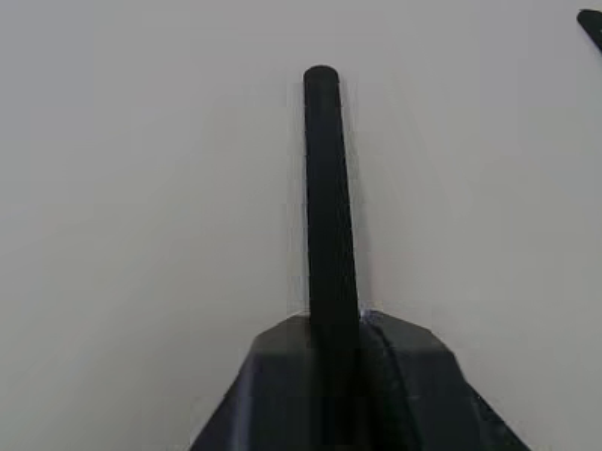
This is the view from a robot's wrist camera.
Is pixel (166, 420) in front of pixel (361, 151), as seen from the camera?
Yes
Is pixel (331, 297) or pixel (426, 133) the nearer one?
Pixel (331, 297)
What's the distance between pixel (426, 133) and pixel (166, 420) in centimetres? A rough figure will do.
8 cm
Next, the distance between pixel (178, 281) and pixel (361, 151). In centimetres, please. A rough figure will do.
5 cm
